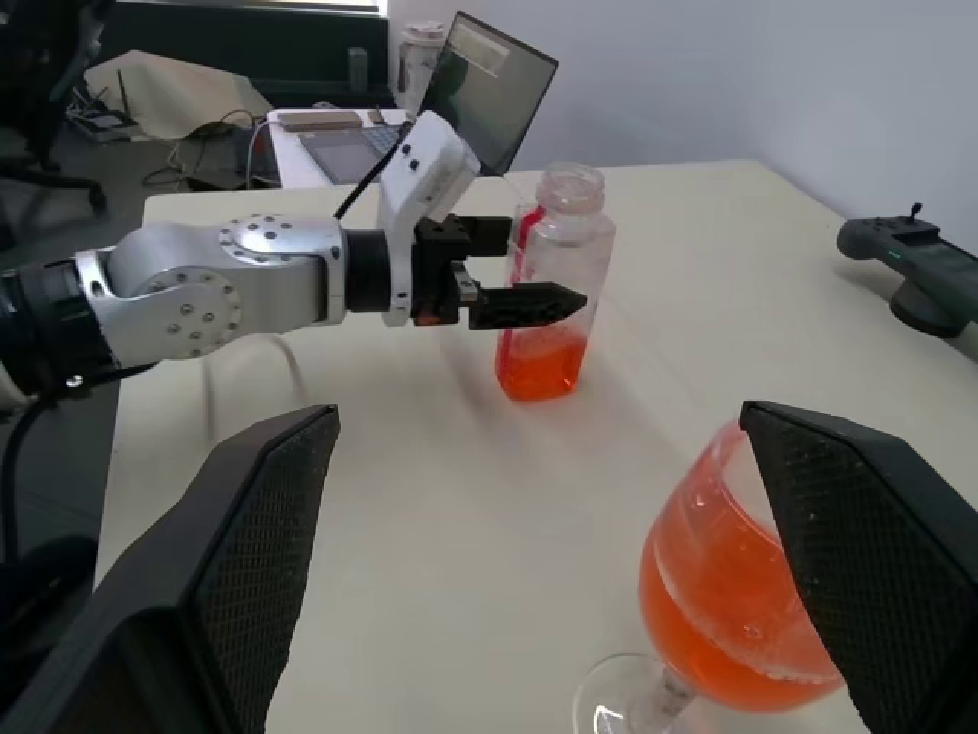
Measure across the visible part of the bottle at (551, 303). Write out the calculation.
Real span ≈ 16.0 cm
Edges: (537, 400), (573, 164)
Span in the image = √((573 − 537)² + (400 − 164)²) = 239 px
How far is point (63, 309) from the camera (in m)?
0.286
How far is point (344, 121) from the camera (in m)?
1.208
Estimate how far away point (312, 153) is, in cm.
108.7
